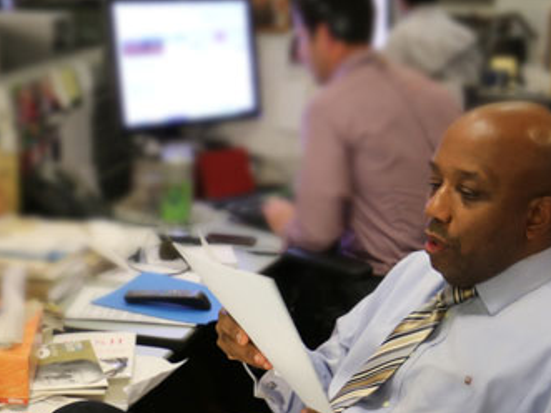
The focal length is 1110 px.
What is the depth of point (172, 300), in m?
1.111
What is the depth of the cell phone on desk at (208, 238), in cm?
116.2
